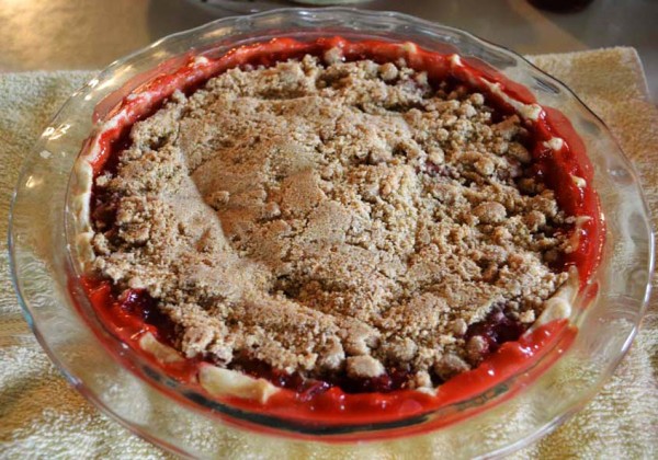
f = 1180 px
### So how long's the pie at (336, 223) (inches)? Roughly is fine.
8

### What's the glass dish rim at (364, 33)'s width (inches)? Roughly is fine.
11

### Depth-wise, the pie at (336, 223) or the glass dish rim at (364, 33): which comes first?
pie

